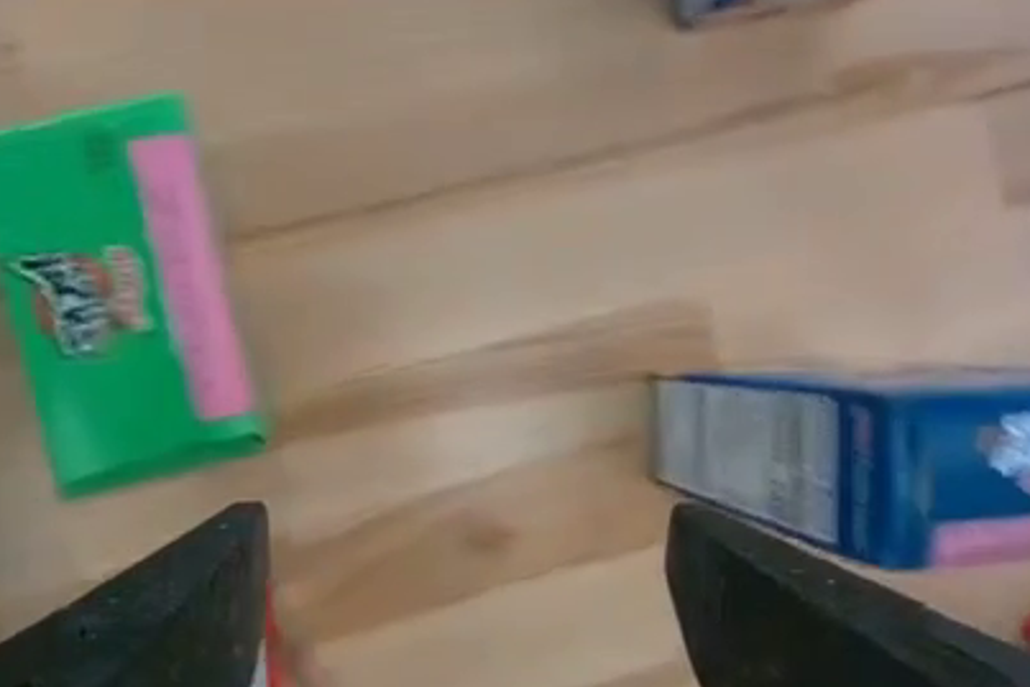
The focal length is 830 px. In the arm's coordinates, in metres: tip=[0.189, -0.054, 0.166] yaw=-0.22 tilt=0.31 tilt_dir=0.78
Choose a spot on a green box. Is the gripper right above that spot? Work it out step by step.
Green box: at (116, 289)
Where the gripper would land: (338, 403)
Gap right in the picture ≈ -0.053 m
Gap up in the picture ≈ 0.034 m
Picture right, in the arm's axes = (cos(yaw), sin(yaw)) = (cos(-0.22), sin(-0.22)) = (0.976, -0.218)
Picture up, in the arm's axes = (-sin(yaw), cos(yaw)) = (0.218, 0.976)
Move = gap right * picture right + gap up * picture up = -0.053 * (0.976, -0.218) + 0.034 * (0.218, 0.976) = (-0.044, 0.045) m
Goal = tip + move = (0.189, -0.054) + (-0.044, 0.045) = (0.145, -0.009) m
Length of the move = sqrt((-0.044)^2 + 0.045^2) = 0.063 m
Lined up (within 0.02 m)? 0.063 >= 0.02, so no
